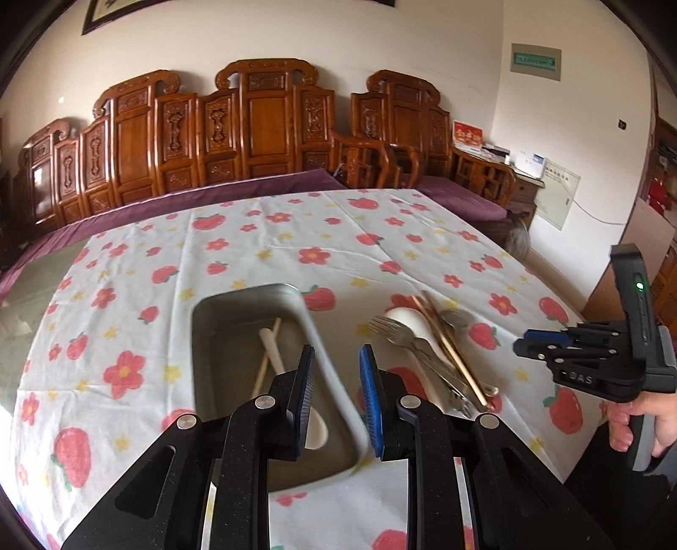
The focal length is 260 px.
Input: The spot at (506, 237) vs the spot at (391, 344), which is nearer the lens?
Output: the spot at (391, 344)
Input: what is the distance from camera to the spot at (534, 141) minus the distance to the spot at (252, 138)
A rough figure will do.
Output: around 0.17 m
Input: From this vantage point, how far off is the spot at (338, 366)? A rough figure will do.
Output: around 0.27 m
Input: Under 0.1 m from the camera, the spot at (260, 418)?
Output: yes
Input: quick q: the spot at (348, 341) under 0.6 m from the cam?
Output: yes
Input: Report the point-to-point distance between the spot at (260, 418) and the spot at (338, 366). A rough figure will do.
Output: around 0.21 m
